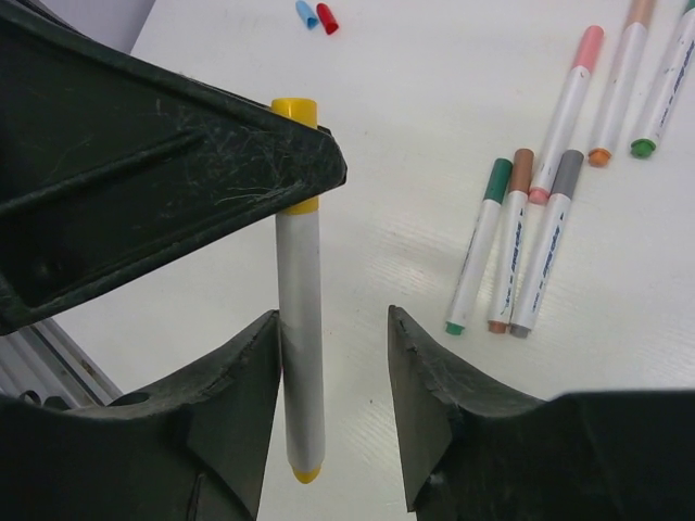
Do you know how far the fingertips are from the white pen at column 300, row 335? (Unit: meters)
roughly 0.022 meters

